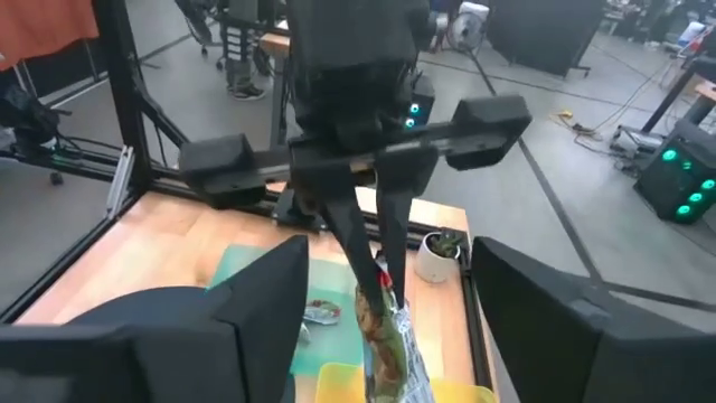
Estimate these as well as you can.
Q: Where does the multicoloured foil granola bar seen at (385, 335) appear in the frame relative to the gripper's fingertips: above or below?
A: below
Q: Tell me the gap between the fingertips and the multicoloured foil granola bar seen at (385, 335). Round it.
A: approx 8 centimeters
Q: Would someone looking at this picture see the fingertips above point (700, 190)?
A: no
